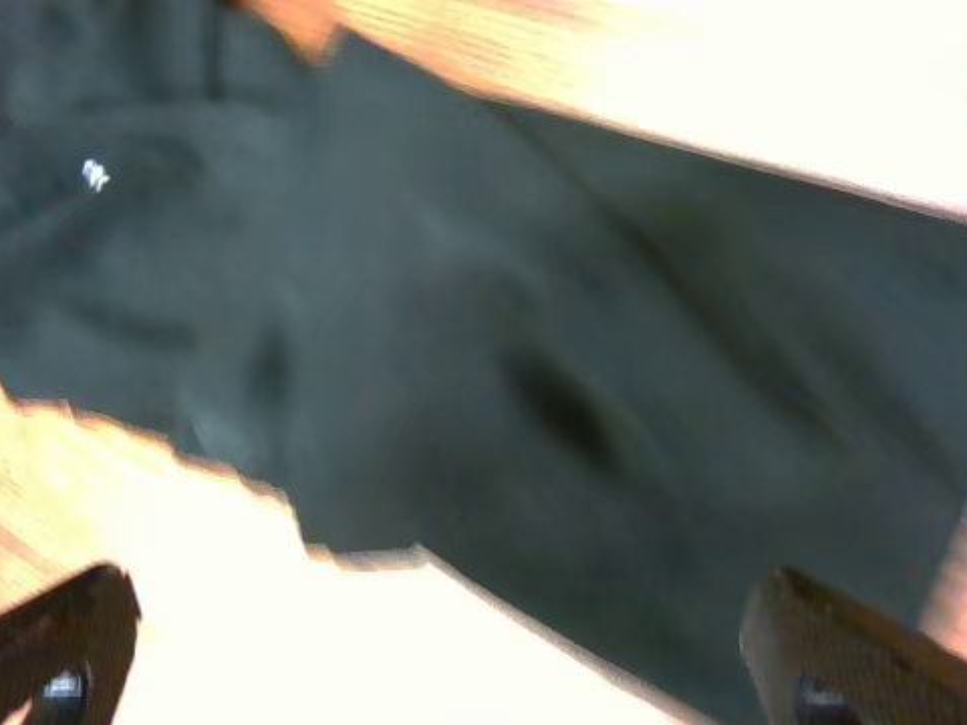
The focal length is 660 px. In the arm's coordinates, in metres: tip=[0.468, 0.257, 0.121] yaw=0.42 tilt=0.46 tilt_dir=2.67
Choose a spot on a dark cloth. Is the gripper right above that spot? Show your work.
Dark cloth: pixel (591, 359)
Going straight down, the gripper lands at: (552, 443)
Offset right in the image ≈ 0.011 m
Offset up in the image ≈ 0.027 m
Image right, in the arm's axes = (cos(yaw), sin(yaw)) = (cos(0.42), sin(0.42)) = (0.913, 0.408)
Image up, in the arm's axes = (-sin(yaw), cos(yaw)) = (-0.408, 0.913)
Move = offset right × image right + offset up × image up = 0.011 × (0.913, 0.408) + 0.027 × (-0.408, 0.913) = (-0.001, 0.029) m
Target = tip + move = (0.468, 0.257) + (-0.001, 0.029) = (0.467, 0.286) m
Distance to move = √((-0.001)² + 0.029²) = 0.029 m
Lined up (within 0.02 m)? 0.029 ≥ 0.02, so no
